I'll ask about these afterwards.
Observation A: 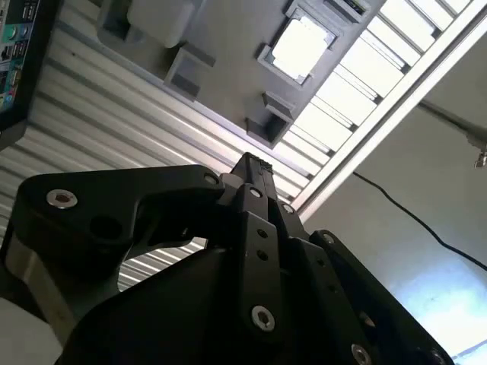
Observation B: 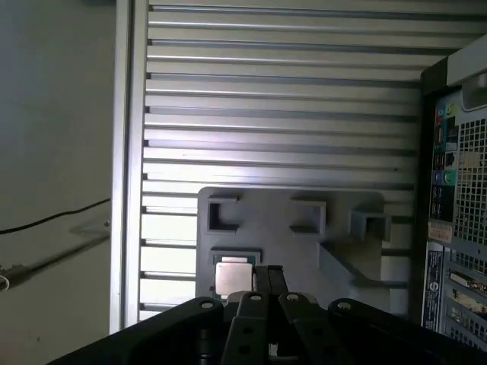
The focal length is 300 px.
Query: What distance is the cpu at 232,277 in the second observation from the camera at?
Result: Around 13.3 inches
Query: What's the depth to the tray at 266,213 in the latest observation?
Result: Around 13.8 inches
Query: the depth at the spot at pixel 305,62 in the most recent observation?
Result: Around 13.8 inches
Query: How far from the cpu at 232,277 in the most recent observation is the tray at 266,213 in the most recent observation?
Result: Around 3.2 inches
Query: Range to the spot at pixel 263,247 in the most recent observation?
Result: Around 13.9 inches
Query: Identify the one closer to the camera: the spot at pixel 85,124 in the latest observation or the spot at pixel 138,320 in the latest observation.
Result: The spot at pixel 138,320 in the latest observation
